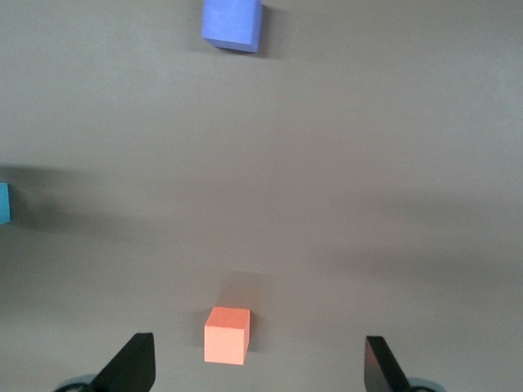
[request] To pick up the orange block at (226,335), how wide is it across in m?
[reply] 0.068
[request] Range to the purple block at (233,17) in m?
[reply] 0.413
